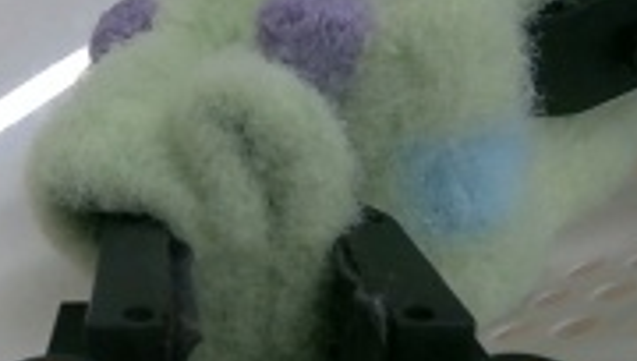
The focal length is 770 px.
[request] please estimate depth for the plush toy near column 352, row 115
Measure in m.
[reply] Close to 0.098 meters.
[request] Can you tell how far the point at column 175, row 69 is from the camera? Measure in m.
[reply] Looks like 0.096 meters.
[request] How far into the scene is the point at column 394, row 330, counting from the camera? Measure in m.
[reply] Roughly 0.074 meters from the viewpoint.
